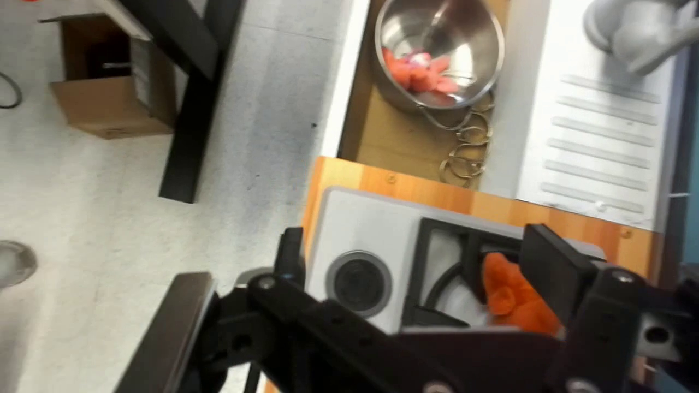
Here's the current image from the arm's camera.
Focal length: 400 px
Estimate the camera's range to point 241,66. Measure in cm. Point 241,66 sits about 90.3 centimeters away.
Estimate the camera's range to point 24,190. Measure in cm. Point 24,190 sits about 88.2 centimeters away.
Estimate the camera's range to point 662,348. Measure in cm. Point 662,348 sits about 10.4 centimeters away.
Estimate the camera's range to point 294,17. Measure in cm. Point 294,17 sits about 91.4 centimeters away.
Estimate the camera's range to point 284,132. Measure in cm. Point 284,132 sits about 89.8 centimeters away.
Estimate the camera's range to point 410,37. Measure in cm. Point 410,37 sits about 39.2 centimeters away.
